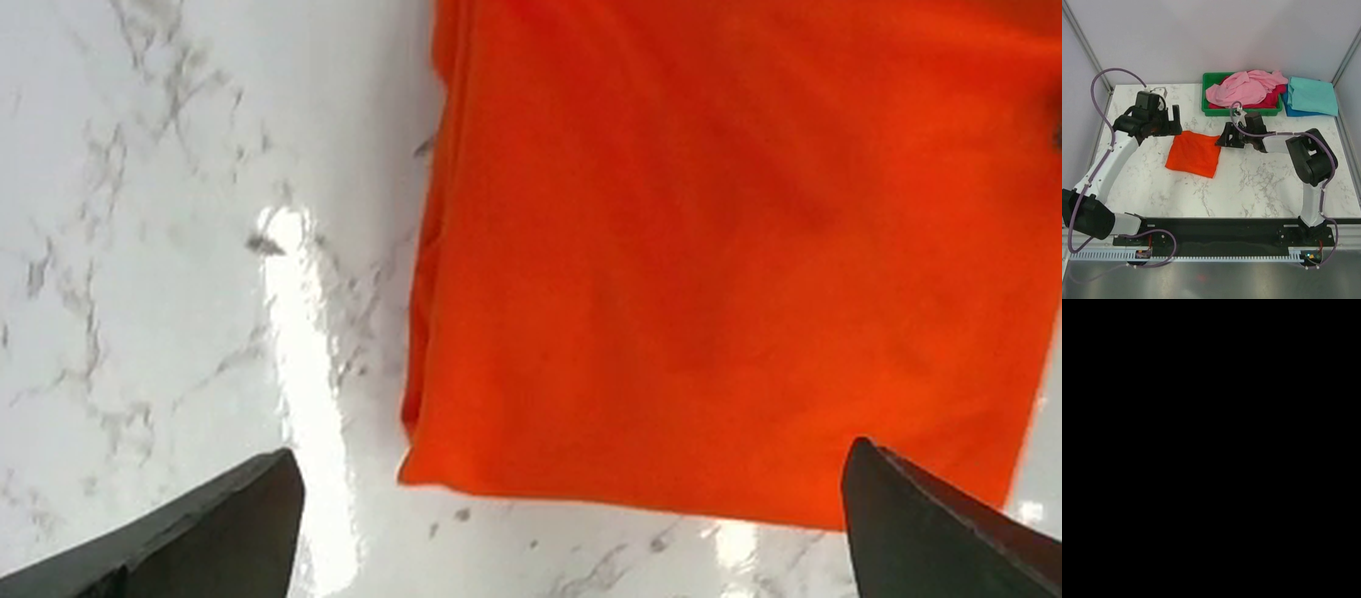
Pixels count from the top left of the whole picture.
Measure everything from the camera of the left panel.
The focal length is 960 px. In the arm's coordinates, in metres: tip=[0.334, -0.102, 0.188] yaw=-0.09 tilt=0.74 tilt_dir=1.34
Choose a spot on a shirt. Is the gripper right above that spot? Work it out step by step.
Shirt: pixel (749, 204)
Where the gripper would land: (513, 341)
Error right in the picture ~ 0.074 m
Error up in the picture ~ 0.041 m
Picture right, in the arm's axes = (cos(yaw), sin(yaw)) = (cos(-0.09), sin(-0.09)) = (0.996, -0.090)
Picture up, in the arm's axes = (-sin(yaw), cos(yaw)) = (0.090, 0.996)
Move = error right * picture right + error up * picture up = 0.074 * (0.996, -0.090) + 0.041 * (0.090, 0.996) = (0.077, 0.034) m
New position = tip + move = (0.334, -0.102) + (0.077, 0.034) = (0.411, -0.068) m
Distance to move = sqrt(0.077**2 + 0.034**2) = 0.084 m
Lined up (within 0.02 m)? 0.084 >= 0.02, so no
